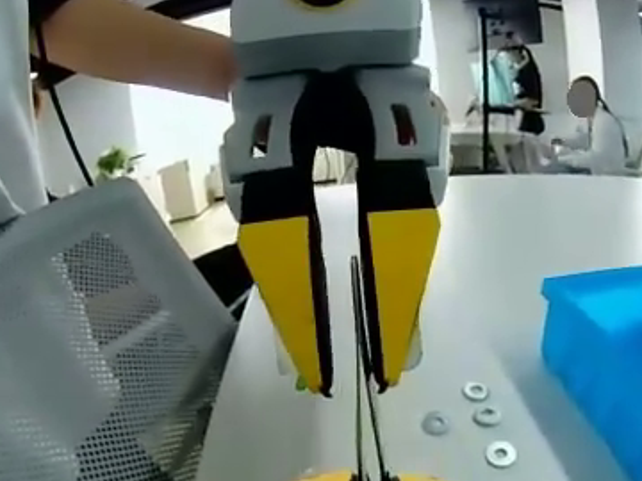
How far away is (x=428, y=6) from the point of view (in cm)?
363.3

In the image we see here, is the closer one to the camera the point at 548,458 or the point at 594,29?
the point at 548,458

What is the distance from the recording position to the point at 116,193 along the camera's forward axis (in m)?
0.263

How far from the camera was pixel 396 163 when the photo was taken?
11.5cm

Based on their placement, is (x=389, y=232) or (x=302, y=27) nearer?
(x=389, y=232)

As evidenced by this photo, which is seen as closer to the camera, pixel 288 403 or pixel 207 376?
pixel 288 403

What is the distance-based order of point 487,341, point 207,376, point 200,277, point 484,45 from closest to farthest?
point 487,341 → point 207,376 → point 200,277 → point 484,45

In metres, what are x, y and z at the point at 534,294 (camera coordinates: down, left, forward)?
(0.041, -0.179, 0.280)

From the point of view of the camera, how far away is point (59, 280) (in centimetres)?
20.2

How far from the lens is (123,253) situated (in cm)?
25.4

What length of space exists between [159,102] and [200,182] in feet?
4.003

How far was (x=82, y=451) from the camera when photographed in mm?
148

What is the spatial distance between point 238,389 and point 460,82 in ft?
13.988

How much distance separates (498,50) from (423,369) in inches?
79.80

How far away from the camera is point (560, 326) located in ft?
0.583

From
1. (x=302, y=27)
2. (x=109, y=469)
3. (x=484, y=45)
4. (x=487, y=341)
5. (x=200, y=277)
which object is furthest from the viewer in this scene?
(x=484, y=45)

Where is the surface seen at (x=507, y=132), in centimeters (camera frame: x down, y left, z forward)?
(-71.3, -111.6, 208.2)

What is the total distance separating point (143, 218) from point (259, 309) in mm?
128

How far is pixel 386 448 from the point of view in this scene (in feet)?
0.539

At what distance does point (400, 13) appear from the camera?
12.5 cm

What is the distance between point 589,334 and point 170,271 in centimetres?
28.4

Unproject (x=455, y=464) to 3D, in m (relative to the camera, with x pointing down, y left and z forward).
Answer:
(0.104, -0.061, 0.146)

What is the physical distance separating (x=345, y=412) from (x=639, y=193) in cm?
79.2
